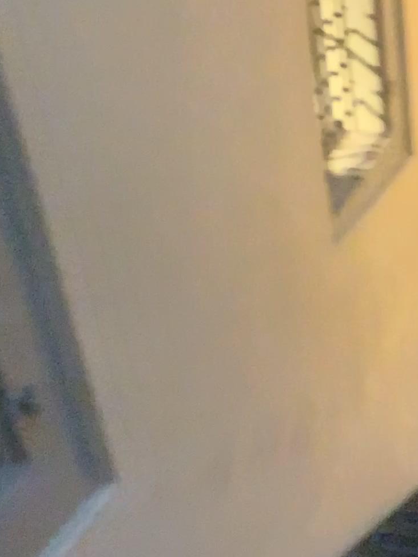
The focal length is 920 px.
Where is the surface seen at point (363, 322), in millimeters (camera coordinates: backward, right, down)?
(-3489, 590, 168)

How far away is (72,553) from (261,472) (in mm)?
948

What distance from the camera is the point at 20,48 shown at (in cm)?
158

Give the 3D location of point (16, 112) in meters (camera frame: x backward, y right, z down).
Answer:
(-1.60, -0.33, -0.29)

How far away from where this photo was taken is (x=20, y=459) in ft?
5.87

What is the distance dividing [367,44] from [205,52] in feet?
5.58

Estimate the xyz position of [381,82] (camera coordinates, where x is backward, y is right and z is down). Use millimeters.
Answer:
(-3690, 704, -802)

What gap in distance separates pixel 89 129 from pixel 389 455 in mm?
2581

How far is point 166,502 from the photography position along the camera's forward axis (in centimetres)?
218

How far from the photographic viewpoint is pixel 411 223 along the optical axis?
4034 millimetres

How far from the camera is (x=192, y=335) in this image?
224 cm

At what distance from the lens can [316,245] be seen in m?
2.96

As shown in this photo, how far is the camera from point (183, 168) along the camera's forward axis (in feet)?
6.95

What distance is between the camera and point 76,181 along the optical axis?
1.75 metres

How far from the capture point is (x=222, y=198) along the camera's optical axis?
2316 millimetres
